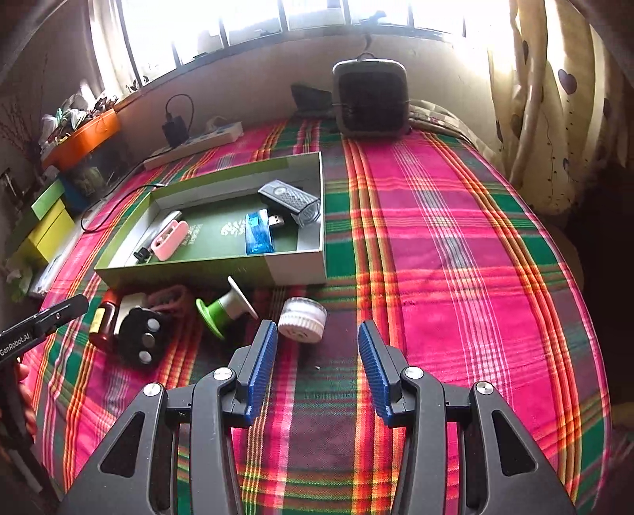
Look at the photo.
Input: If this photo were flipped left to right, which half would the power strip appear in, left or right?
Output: right
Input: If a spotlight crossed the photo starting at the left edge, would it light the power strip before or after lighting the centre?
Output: before
